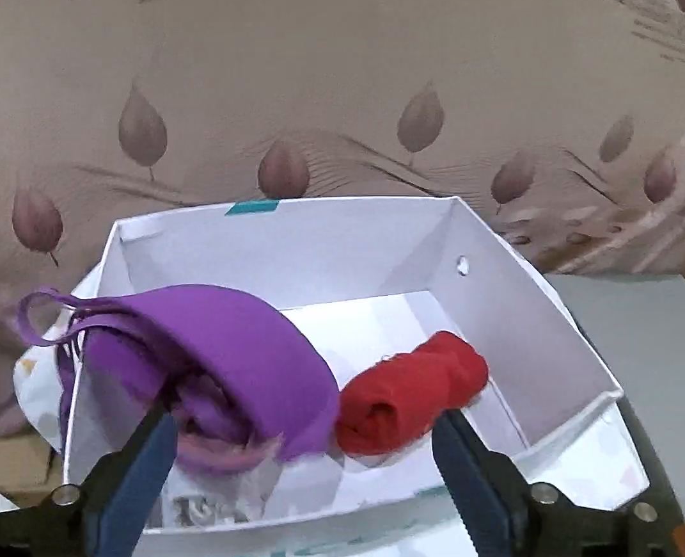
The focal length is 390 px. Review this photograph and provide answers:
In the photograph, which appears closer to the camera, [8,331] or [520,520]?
[520,520]

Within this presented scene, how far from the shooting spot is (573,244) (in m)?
0.554

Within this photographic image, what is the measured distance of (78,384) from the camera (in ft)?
0.502

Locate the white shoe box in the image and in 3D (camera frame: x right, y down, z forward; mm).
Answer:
(531, 283), at (138, 2, 265)

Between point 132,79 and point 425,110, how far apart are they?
298 millimetres

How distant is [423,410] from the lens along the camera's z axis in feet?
0.791

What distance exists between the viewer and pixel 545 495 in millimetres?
69

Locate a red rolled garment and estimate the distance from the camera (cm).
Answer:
(412,392), 23.9 cm

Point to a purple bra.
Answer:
(236, 347)

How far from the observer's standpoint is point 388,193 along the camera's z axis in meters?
0.480

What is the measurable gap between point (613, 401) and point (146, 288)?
0.353 m

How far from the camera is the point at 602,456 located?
0.884ft

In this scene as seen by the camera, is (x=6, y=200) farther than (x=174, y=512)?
Yes

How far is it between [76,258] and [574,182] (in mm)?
659

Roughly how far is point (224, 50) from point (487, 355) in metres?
0.359

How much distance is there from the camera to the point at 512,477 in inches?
3.02

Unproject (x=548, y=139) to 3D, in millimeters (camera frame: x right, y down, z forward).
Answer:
(261, -177, 427)

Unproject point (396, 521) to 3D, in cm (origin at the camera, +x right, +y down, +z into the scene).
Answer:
(3.0, 12.0, 16.9)

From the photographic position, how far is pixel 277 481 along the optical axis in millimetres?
240

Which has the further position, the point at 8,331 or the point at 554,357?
the point at 8,331
